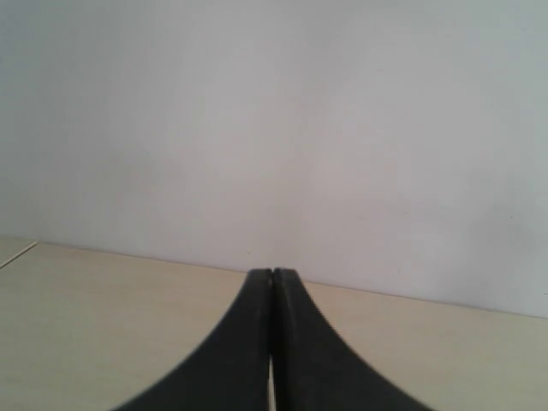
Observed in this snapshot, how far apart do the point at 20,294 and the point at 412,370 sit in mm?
519

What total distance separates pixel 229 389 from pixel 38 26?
26.64 inches

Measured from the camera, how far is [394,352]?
54.9 cm

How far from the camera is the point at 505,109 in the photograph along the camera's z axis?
1.967 feet

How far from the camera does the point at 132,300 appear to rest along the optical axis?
1.945ft

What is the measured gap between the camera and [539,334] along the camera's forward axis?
25.26 inches

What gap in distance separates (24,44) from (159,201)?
295 mm

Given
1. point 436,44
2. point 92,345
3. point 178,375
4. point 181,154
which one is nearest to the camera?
point 178,375

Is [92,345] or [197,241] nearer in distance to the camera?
[92,345]

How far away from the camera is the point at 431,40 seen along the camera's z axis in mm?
573

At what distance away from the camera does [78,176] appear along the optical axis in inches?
26.57

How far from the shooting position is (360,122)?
0.62 meters

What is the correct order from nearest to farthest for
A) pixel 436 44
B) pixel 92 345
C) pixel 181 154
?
pixel 92 345, pixel 436 44, pixel 181 154

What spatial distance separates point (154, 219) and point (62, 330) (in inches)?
8.85

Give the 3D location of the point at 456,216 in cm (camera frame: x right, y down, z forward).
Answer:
(28.5, 4.6, 65.7)

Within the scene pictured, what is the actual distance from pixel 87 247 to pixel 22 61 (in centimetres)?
30.7

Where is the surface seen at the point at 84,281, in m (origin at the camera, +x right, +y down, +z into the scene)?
(-0.279, 0.140, 0.628)

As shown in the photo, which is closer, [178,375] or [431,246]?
[178,375]

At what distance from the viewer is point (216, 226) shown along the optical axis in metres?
0.69

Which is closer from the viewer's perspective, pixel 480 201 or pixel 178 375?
pixel 178 375

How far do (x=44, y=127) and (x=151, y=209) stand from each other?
203mm

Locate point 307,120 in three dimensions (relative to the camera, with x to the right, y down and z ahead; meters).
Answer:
(0.051, -0.098, 0.621)

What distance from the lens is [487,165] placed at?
2.058 ft
